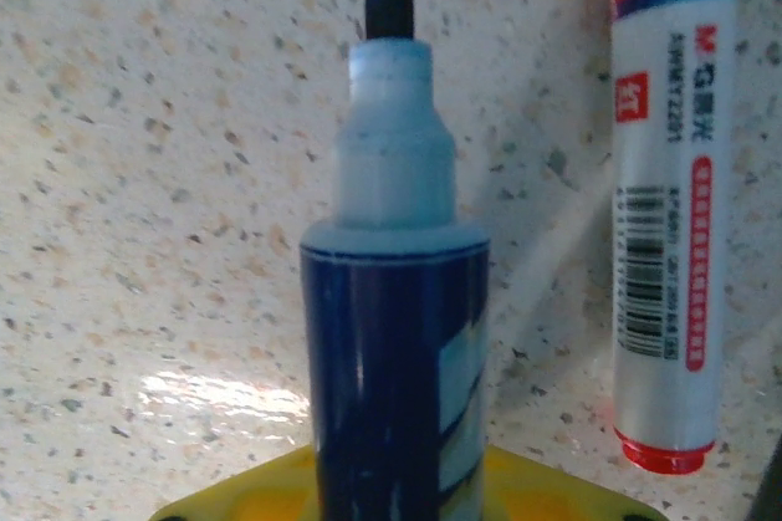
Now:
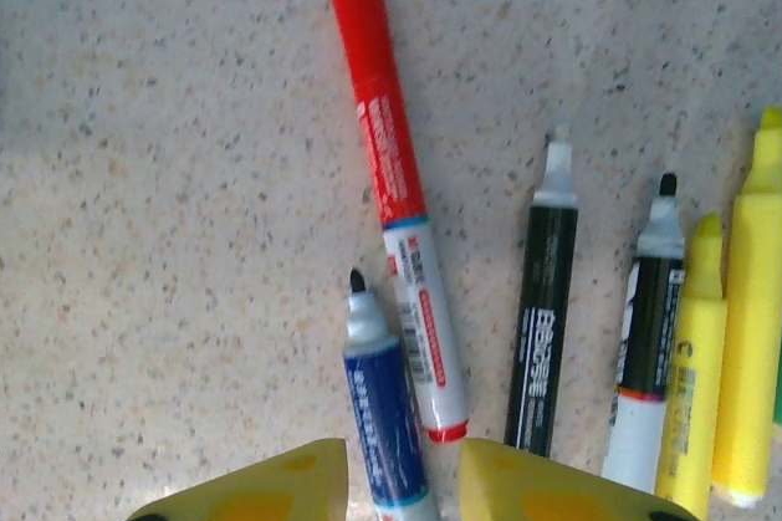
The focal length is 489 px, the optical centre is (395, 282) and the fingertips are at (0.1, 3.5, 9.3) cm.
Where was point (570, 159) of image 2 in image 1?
out of view
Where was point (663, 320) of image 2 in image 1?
out of view
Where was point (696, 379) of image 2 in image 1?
out of view
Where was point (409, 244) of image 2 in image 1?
[697, 46]
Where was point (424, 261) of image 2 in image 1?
[720, 88]
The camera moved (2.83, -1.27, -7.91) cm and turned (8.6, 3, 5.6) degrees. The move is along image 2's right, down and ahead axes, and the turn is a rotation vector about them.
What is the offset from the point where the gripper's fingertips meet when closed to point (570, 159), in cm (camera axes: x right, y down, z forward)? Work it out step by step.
In image 1: out of view, so can't triangulate
Depth ≈ 14.8 cm
Right of the camera = (x − centre x) × depth ÷ focal length = (570 − 395) × 14.8 ÷ 489 = 5.3 cm
Down from the camera = (y − centre y) × depth ÷ focal length = (159 − 282) × 14.8 ÷ 489 = -3.7 cm
Offset = (right, down, depth) − fingertips = (5.3, -3.7, 14.8) − (0.1, 3.5, 9.3) = (5.2, -7.2, 5.5) cm
Between the fingers? no
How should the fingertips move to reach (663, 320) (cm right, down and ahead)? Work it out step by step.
In image 1: out of view, so can't triangulate
Depth ≈ 14.6 cm
Right of the camera = (x − centre x) × depth ÷ focal length = (663 − 395) × 14.6 ÷ 489 = 8.0 cm
Down from the camera = (y − centre y) × depth ÷ focal length = (320 − 282) × 14.6 ÷ 489 = 1.1 cm
Offset = (right, down, depth) − fingertips = (8.0, 1.1, 14.6) − (0.1, 3.5, 9.3) = (7.9, -2.4, 5.3) cm
Between the fingers? no
